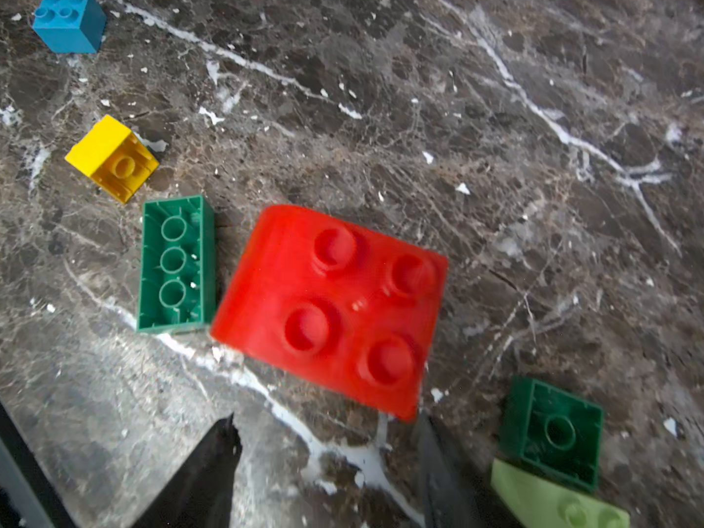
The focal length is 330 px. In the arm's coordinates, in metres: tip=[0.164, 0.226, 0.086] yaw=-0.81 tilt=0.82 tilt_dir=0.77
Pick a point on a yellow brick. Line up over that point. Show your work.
Yellow brick: at (112, 158)
Spot straight below the gripper: (327, 405)
Error right in the picture ≈ -0.116 m
Error up in the picture ≈ 0.115 m
Picture right, in the arm's axes = (cos(yaw), sin(yaw)) = (cos(-0.81), sin(-0.81)) = (0.689, -0.724)
Picture up, in the arm's axes = (-sin(yaw), cos(yaw)) = (0.724, 0.689)
Move = error right · picture right + error up · picture up = -0.116 · (0.689, -0.724) + 0.115 · (0.724, 0.689) = (0.003, 0.163) m
Target = tip + move = (0.164, 0.226) + (0.003, 0.163) = (0.167, 0.389) m
Distance to move = √(0.003² + 0.163²) = 0.163 m
Lined up already (within 0.02 m)? 0.163 ≥ 0.02, so no
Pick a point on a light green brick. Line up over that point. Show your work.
Light green brick: at (560, 499)
Spot straight below the gripper: (327, 405)
Error right in the picture ≈ 0.098 m
Error up in the picture ≈ -0.031 m
Picture right, in the arm's axes = (cos(yaw), sin(yaw)) = (cos(-0.81), sin(-0.81)) = (0.689, -0.724)
Picture up, in the arm's axes = (-sin(yaw), cos(yaw)) = (0.724, 0.689)
Move = error right · picture right + error up · picture up = 0.098 · (0.689, -0.724) + (-0.031) · (0.724, 0.689) = (0.045, -0.092) m
Target = tip + move = (0.164, 0.226) + (0.045, -0.092) = (0.209, 0.134) m
Distance to move = √(0.045² + (-0.092)²) = 0.102 m
Lined up already (within 0.02 m)? 0.102 ≥ 0.02, so no
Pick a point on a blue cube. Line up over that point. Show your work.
Blue cube: at (71, 22)
Spot straight below the gripper: (327, 405)
Error right in the picture ≈ -0.170 m
Error up in the picture ≈ 0.214 m
Picture right, in the arm's axes = (cos(yaw), sin(yaw)) = (cos(-0.81), sin(-0.81)) = (0.689, -0.724)
Picture up, in the arm's axes = (-sin(yaw), cos(yaw)) = (0.724, 0.689)
Move = error right · picture right + error up · picture up = -0.170 · (0.689, -0.724) + 0.214 · (0.724, 0.689) = (0.038, 0.271) m
Target = tip + move = (0.164, 0.226) + (0.038, 0.271) = (0.202, 0.497) m
Distance to move = √(0.038² + 0.271²) = 0.274 m
Lined up already (within 0.02 m)? 0.274 ≥ 0.02, so no
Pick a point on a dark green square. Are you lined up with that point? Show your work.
Dark green square: at (550, 430)
Spot straight below the gripper: (327, 405)
Error right in the picture ≈ 0.099 m
Error up in the picture ≈ -0.007 m
Picture right, in the arm's axes = (cos(yaw), sin(yaw)) = (cos(-0.81), sin(-0.81)) = (0.689, -0.724)
Picture up, in the arm's axes = (-sin(yaw), cos(yaw)) = (0.724, 0.689)
Move = error right · picture right + error up · picture up = 0.099 · (0.689, -0.724) + (-0.007) · (0.724, 0.689) = (0.063, -0.076) m
Target = tip + move = (0.164, 0.226) + (0.063, -0.076) = (0.227, 0.150) m
Distance to move = √(0.063² + (-0.076)²) = 0.099 m
Lined up (within 0.02 m)? 0.099 ≥ 0.02, so no
